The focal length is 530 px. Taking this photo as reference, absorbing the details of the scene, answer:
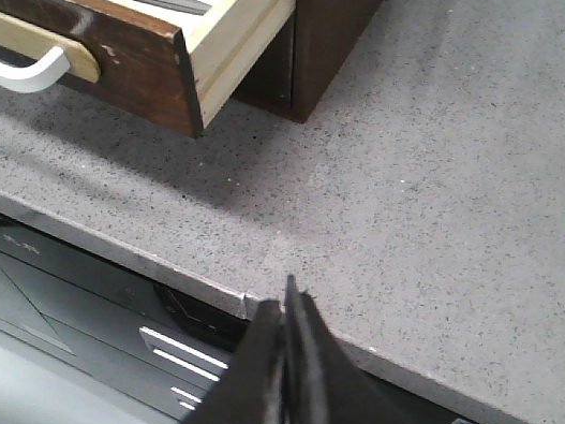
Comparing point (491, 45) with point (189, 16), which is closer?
point (189, 16)

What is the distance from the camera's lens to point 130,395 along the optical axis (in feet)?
3.727

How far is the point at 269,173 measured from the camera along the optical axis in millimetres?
438

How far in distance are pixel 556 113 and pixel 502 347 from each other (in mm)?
242

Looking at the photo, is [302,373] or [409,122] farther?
[409,122]

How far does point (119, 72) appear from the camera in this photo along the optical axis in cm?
29.6

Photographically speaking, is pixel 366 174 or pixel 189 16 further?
pixel 366 174

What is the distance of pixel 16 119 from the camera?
18.43 inches

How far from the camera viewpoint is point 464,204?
0.426 metres

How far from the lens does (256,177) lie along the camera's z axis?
436 mm

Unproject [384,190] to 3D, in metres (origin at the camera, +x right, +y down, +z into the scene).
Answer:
(0.083, -0.018, 0.431)

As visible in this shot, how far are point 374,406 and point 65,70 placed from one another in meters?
0.290

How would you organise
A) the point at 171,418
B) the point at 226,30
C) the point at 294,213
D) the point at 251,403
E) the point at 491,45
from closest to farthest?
the point at 251,403
the point at 226,30
the point at 294,213
the point at 491,45
the point at 171,418

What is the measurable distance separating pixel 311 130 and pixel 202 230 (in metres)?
0.136

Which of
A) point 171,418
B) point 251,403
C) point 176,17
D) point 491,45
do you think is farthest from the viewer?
point 171,418

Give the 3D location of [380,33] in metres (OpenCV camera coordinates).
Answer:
(0.101, -0.185, 0.544)

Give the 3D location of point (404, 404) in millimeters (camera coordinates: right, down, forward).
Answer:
(105, 164, 462)

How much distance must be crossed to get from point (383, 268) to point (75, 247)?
0.292 m

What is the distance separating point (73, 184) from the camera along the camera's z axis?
17.00 inches

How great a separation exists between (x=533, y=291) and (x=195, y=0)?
0.316m

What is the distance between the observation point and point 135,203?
0.422m

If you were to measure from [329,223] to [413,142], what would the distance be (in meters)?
0.115

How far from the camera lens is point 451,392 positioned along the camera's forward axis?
34.8 cm
